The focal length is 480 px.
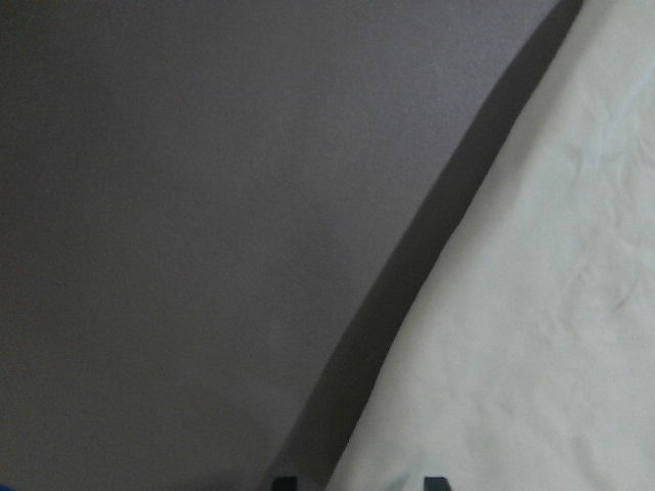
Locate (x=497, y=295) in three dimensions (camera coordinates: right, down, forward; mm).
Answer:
(67, 19, 189)

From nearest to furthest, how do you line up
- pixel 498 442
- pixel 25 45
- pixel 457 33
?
pixel 25 45 < pixel 457 33 < pixel 498 442

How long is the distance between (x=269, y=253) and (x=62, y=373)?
0.068 m

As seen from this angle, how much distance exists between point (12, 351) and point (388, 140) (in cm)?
13.1

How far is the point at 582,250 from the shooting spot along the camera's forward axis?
207 mm

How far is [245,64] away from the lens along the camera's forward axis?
144mm

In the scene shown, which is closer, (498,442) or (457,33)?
(457,33)

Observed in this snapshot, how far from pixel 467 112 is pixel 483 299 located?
72 mm

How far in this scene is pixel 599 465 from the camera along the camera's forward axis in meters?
0.220

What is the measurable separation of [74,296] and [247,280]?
0.049 meters

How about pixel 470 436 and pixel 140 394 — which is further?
pixel 470 436

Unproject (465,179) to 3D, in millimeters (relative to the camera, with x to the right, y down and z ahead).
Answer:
(52, -26, 182)

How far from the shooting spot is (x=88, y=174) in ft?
0.427

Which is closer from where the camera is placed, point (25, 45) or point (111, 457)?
point (25, 45)

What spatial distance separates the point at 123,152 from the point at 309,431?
0.110 meters

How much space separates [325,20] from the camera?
0.499 feet

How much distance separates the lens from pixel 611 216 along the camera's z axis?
212mm

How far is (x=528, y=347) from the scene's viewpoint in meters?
0.200

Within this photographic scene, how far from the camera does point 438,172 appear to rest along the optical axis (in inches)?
6.97

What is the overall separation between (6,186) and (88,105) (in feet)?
0.098

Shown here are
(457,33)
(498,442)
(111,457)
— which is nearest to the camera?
(111,457)

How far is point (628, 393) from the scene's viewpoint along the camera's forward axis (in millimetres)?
227

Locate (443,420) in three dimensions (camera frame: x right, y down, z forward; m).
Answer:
(0.044, 0.066, 0.181)
